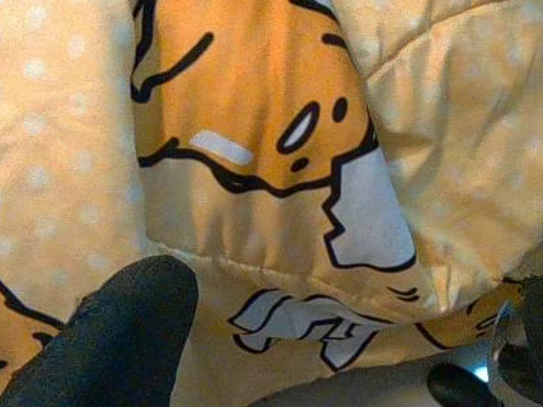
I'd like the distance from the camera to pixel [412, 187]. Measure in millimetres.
about 329 mm
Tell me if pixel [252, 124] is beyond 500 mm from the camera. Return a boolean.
false
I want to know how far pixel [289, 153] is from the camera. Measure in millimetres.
about 277 mm
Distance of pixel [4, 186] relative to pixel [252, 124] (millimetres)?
about 124 mm
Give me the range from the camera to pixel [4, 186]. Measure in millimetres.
about 263 mm
